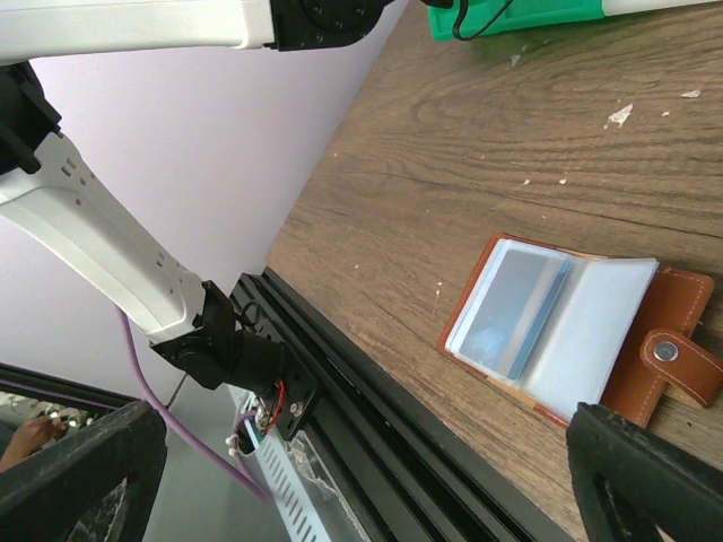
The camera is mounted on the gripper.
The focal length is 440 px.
### where's the blue credit card relative to the fingertips? xyz in centimeters, axes x right, y down, z forward
10.7, -1.3, 20.6

